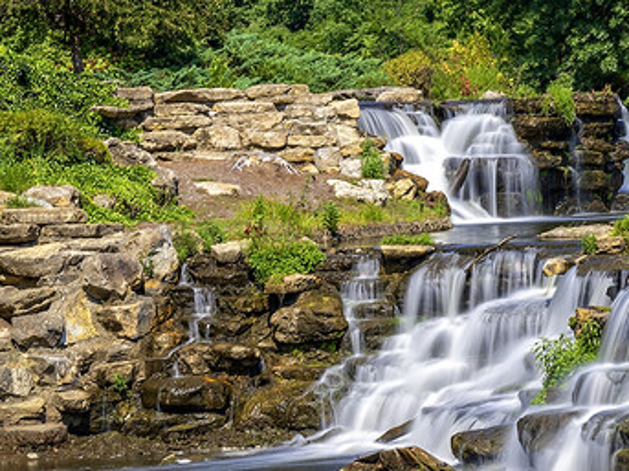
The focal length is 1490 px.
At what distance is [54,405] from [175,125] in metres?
14.6

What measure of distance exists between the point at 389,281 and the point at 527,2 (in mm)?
27331

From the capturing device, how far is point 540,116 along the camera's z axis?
35.4 metres

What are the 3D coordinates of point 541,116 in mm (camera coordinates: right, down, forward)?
(5453, -2863, 35399)

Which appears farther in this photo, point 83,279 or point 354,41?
point 354,41

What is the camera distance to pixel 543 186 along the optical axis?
34930 mm

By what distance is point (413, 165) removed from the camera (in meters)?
34.7

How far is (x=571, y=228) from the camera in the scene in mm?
26069

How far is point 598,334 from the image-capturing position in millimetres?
18680

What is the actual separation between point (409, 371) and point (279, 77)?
2128 cm

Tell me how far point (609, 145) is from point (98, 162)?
1325 centimetres

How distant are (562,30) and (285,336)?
27.2m

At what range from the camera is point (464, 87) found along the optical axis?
43.3m

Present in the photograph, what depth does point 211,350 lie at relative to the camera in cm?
2141

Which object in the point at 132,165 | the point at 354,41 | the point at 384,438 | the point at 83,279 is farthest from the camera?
the point at 354,41

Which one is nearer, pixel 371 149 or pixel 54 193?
pixel 54 193

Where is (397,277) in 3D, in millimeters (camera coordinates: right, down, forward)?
(1235, 630, 22237)

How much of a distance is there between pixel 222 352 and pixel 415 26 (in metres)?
39.8

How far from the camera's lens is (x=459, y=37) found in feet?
177

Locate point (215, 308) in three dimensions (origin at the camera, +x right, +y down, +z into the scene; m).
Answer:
(-1.46, 1.10, 22.58)

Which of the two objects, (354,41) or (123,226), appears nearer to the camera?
(123,226)

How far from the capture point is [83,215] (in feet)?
80.4

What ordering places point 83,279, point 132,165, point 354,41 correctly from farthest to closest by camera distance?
point 354,41
point 132,165
point 83,279
